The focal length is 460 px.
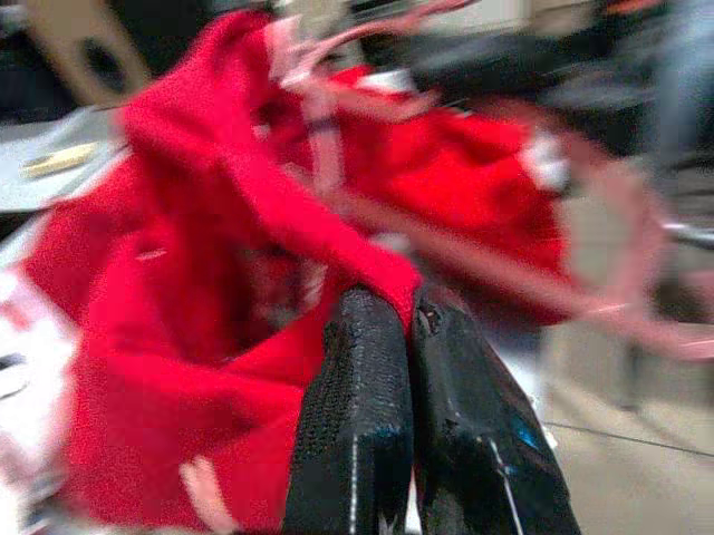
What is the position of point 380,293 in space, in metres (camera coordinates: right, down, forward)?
(0.003, 0.005, 0.080)

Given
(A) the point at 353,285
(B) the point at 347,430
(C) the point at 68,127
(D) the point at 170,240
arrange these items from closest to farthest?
(B) the point at 347,430 → (A) the point at 353,285 → (D) the point at 170,240 → (C) the point at 68,127

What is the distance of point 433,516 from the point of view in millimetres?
60

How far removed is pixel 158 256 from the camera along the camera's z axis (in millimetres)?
202

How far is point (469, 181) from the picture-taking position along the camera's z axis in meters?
0.313

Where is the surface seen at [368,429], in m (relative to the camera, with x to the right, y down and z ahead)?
(0.001, 0.020, 0.056)

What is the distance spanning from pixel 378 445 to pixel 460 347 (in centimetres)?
1.9

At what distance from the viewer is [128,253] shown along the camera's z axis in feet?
0.653

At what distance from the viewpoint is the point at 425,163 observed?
32.2cm

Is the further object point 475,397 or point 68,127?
point 68,127

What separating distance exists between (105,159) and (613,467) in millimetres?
1037

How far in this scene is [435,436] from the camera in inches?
2.31

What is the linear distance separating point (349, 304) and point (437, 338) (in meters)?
0.016

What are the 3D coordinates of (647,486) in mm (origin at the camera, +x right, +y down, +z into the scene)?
(513, 397, 807)

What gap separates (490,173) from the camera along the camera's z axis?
322mm

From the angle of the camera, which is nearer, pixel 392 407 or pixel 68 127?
pixel 392 407

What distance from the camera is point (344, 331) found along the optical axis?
0.070 m

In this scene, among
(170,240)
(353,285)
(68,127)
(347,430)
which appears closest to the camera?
(347,430)

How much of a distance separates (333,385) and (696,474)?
102.5 cm

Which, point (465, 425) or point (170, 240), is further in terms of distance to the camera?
point (170, 240)

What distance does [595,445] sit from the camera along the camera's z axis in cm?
85.8

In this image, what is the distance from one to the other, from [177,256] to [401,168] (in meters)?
0.168

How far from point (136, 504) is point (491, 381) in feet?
0.620
